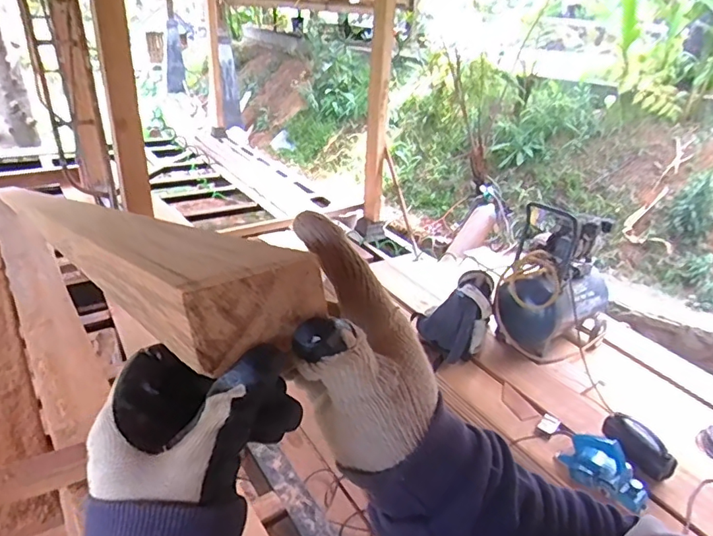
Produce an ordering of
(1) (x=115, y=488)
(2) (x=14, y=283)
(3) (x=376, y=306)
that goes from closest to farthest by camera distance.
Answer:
(1) (x=115, y=488) → (3) (x=376, y=306) → (2) (x=14, y=283)

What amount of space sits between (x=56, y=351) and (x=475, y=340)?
1.476 meters

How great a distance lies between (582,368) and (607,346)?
27.5 centimetres

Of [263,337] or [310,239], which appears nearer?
[263,337]

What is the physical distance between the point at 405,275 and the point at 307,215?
2.499 metres

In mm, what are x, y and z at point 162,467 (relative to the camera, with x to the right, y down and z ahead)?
(-86, 89, 228)

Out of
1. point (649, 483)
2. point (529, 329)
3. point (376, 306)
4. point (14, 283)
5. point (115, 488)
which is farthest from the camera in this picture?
point (529, 329)

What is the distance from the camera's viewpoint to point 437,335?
82.00 inches

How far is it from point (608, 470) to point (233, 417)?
63.92 inches

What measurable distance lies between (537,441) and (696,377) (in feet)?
3.186

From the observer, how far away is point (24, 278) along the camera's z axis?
181.3 cm

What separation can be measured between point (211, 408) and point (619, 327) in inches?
98.99

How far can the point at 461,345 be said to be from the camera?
6.602 feet

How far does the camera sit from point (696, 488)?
62.49 inches

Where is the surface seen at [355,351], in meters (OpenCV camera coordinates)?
(-0.001, 0.042, 0.255)

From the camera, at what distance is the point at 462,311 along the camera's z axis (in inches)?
78.10

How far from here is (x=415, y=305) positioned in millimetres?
2456

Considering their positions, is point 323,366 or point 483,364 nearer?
point 323,366

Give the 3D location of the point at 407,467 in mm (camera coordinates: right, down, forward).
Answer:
(28, 109, 278)

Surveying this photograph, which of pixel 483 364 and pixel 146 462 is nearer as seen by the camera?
pixel 146 462

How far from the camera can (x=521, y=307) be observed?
2012 millimetres

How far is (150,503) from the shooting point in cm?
22.1

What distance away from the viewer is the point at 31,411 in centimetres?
123.5
